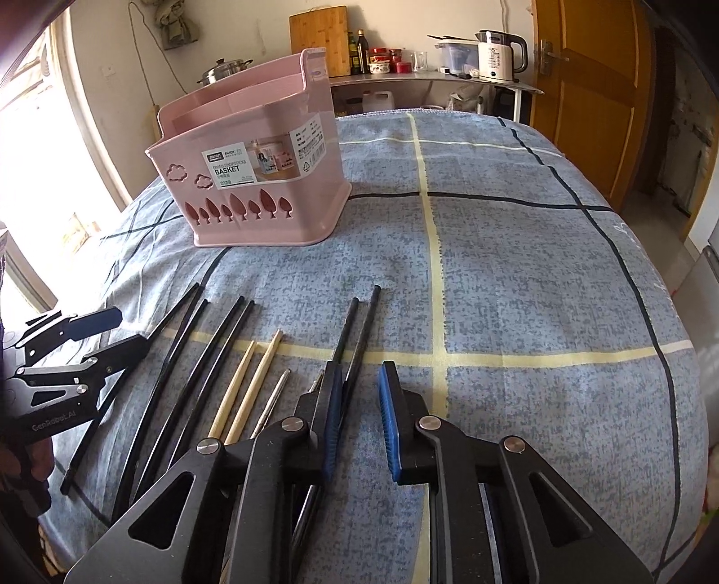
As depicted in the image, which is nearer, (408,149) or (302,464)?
(302,464)

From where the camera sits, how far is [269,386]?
0.133m

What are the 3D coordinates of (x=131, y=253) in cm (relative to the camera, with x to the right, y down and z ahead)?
(-27.6, -5.9, 25.0)

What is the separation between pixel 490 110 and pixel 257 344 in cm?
156.6

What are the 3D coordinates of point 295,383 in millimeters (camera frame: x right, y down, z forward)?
(-31, 41, 132)

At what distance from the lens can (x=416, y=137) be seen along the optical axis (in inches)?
12.68

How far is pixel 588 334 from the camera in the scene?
11.7cm

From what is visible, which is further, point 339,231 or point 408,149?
point 408,149

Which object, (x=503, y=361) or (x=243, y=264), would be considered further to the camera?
(x=243, y=264)

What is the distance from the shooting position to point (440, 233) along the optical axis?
18.4cm

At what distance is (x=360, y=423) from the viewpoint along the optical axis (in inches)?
4.54

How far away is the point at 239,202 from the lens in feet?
0.611

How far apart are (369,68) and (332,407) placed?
1.520 meters

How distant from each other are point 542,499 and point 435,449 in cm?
3.5

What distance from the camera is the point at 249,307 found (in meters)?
0.167

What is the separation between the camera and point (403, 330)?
14.2 cm

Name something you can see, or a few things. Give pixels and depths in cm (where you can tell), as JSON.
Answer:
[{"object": "kettle", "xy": [494, 54]}, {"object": "counter", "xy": [427, 76], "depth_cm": 84.0}, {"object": "wooden door", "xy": [592, 90]}, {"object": "cutting board", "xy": [319, 40]}]

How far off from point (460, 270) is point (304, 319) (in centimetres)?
9.8
